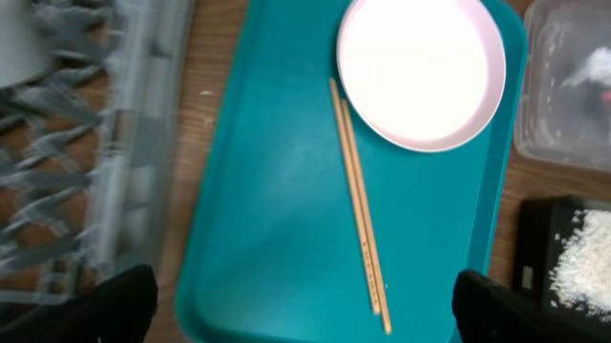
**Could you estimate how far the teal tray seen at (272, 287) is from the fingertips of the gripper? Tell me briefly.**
About 221 millimetres.

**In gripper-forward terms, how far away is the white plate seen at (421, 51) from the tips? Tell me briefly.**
About 285 millimetres along the axis.

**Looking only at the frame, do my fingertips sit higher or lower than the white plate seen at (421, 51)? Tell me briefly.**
In the frame, the fingertips appear lower than the white plate seen at (421, 51).

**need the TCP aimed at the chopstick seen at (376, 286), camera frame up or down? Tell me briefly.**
Camera frame says down.

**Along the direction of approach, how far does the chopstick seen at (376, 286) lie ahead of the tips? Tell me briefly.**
About 162 millimetres.

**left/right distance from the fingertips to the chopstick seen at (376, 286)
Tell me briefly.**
Best guess: 73 millimetres right.

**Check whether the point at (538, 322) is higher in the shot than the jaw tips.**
No.

